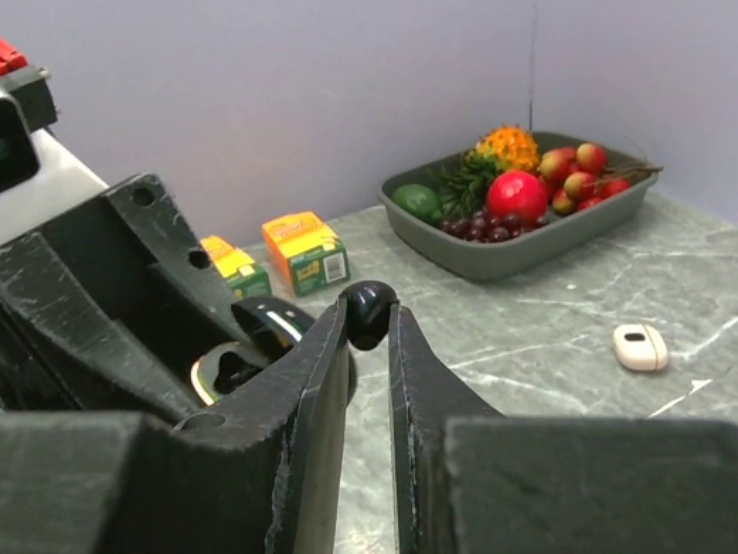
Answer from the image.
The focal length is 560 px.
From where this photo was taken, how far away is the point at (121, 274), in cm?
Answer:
I'd say 22.1 cm.
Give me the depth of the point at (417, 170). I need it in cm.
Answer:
The point at (417, 170) sits about 80.5 cm away.
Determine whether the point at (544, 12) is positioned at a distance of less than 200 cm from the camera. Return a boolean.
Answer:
True
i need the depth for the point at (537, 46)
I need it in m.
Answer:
I'd say 0.899 m.
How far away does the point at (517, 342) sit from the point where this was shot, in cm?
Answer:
About 56.9 cm from the camera.
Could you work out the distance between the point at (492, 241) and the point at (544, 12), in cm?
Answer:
approx 46.0 cm
